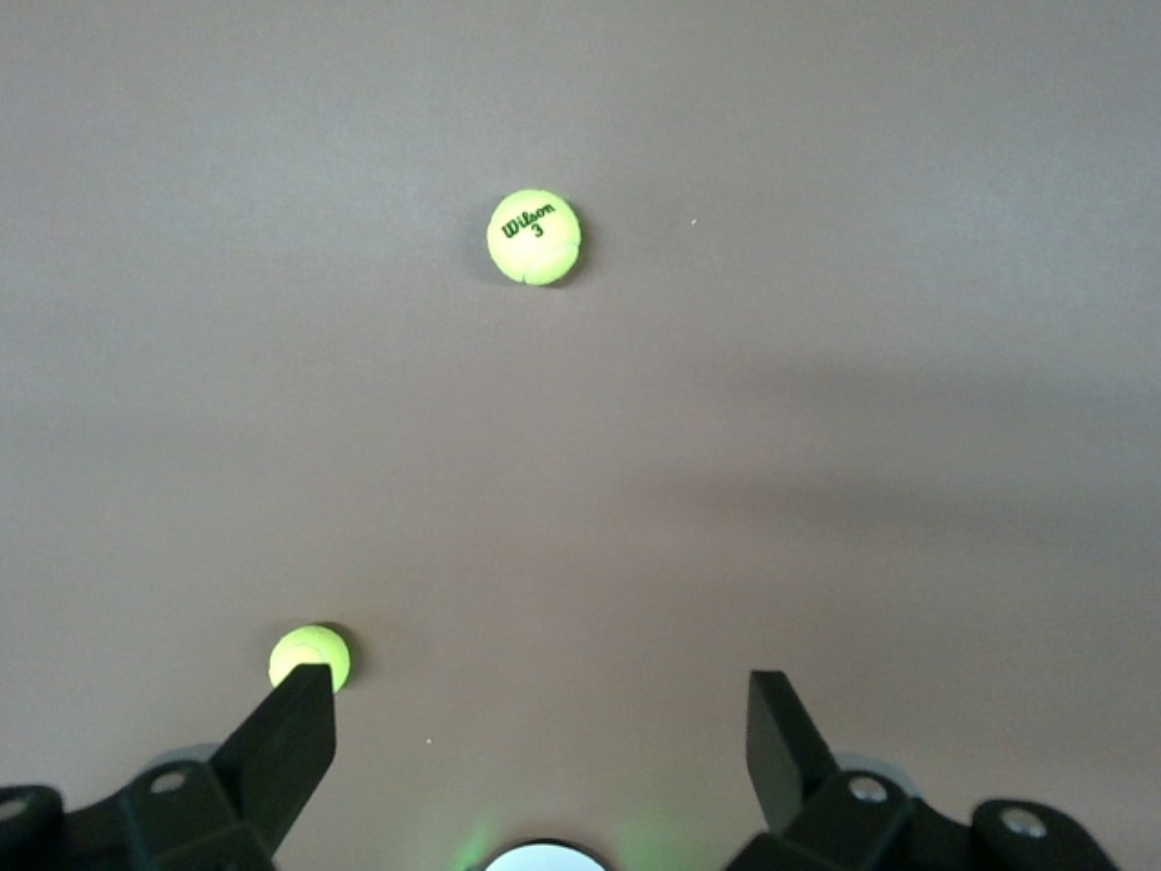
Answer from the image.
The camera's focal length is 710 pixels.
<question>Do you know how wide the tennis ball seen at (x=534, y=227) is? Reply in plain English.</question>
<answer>Around 6.7 cm, I'd say.</answer>
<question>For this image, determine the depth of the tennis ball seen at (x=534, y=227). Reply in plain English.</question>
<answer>The depth is 49.6 cm.</answer>
